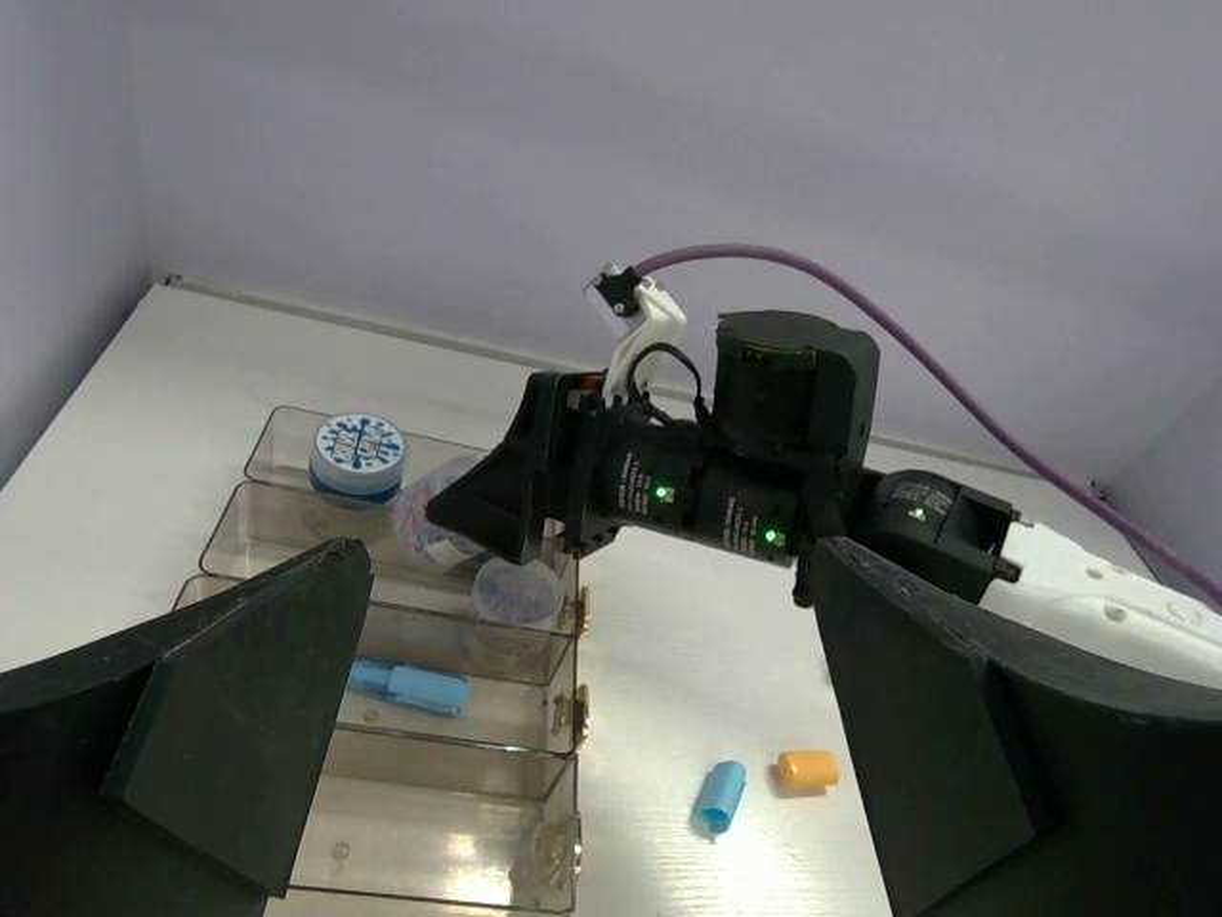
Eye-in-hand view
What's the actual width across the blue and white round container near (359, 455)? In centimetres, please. about 5.9 cm
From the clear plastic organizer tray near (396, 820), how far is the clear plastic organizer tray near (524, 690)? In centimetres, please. about 11.3 cm
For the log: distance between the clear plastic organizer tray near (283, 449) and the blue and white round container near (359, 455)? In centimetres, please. about 6.0 cm
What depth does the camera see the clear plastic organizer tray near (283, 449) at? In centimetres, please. about 51.6 cm
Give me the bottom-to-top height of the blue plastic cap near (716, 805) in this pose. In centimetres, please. about 1.7 cm
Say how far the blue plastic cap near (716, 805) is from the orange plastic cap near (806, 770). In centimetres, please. about 7.5 cm
